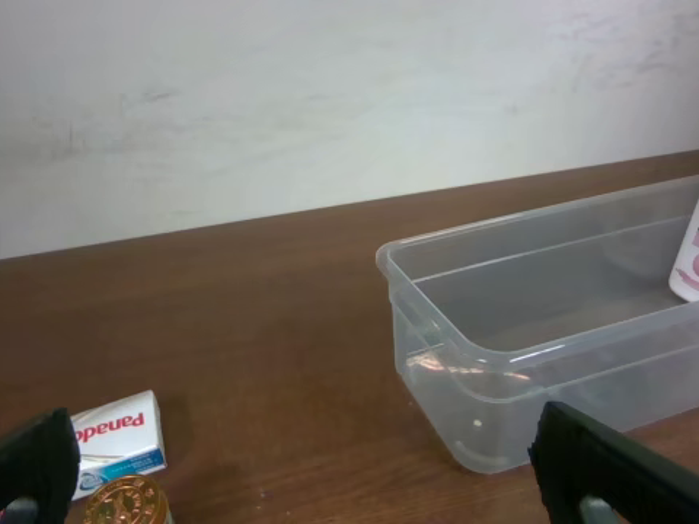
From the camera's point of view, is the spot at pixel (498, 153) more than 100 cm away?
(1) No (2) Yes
(1) No
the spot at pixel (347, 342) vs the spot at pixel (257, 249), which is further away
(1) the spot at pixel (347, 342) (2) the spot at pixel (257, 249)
(2) the spot at pixel (257, 249)
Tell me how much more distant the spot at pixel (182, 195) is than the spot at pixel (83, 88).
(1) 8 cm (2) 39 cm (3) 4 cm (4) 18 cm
(1) 8 cm
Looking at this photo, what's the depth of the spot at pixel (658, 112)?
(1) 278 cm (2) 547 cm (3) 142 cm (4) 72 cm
(4) 72 cm
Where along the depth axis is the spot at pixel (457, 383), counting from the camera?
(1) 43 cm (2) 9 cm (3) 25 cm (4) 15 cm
(3) 25 cm
